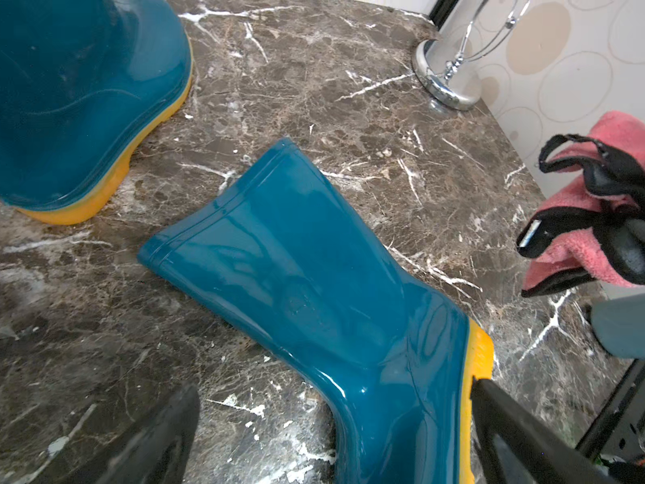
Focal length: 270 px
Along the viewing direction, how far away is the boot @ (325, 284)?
0.245 m
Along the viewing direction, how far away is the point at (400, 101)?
0.427 m
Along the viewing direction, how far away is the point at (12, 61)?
0.131 m
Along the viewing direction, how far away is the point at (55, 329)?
0.191 m
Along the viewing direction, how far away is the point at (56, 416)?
0.176 m
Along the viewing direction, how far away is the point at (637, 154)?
0.202 m
